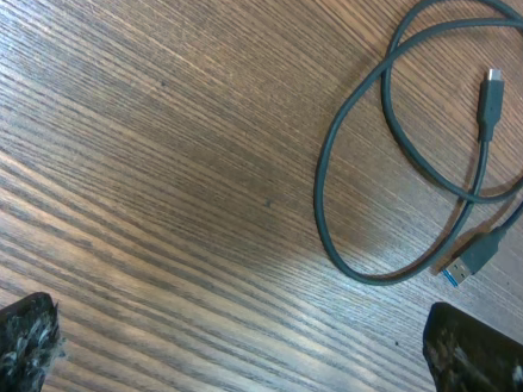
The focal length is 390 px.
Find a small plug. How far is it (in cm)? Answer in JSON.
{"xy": [492, 85], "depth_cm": 21.7}
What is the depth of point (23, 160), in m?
0.138
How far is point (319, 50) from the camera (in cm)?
17.8
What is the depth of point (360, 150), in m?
0.193
